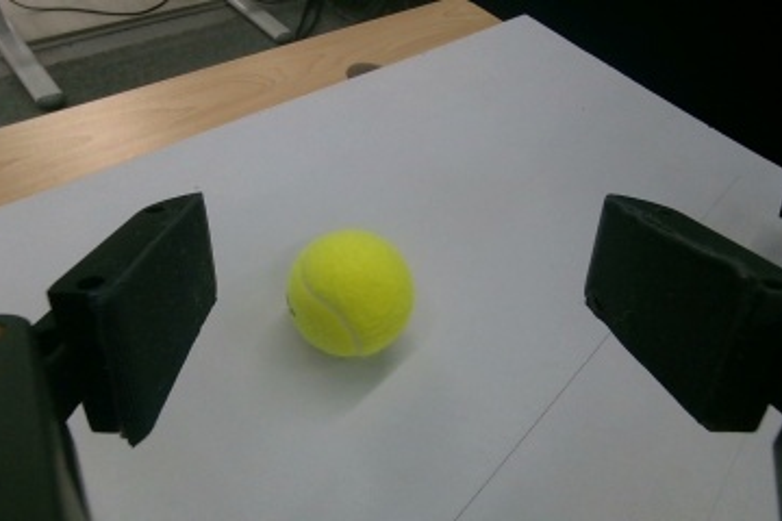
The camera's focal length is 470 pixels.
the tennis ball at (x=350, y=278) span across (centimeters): 6.1
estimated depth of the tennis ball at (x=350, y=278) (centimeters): 22.1
